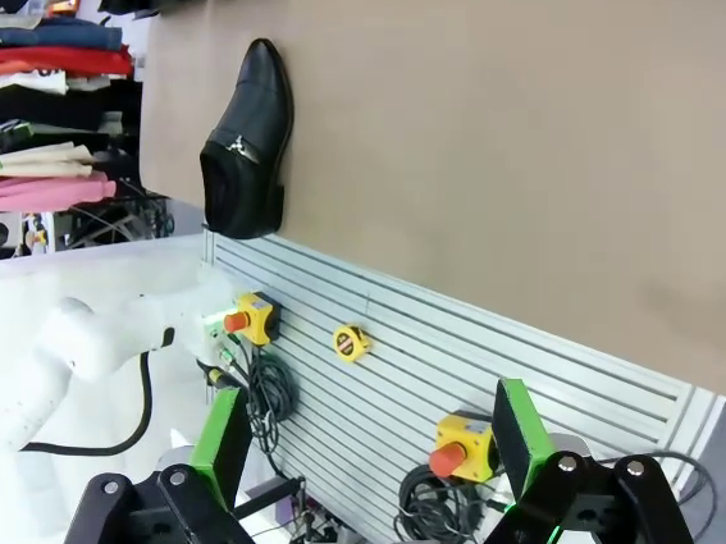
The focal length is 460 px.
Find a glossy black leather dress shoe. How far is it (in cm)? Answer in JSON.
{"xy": [242, 152], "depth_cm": 55.8}
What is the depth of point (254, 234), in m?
0.612
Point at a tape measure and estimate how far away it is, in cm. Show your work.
Position in the image: (351, 342)
Edges: (339, 327), (360, 356)
Span in the image = √((360 - 339)² + (356 - 327)²) = 36 px
True span ≈ 6.0 cm
Distance = focal length · true span / span in the image = 460 · 6.0 / 36 = 76.7 cm
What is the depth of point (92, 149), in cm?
161.8
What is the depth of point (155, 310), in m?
0.864
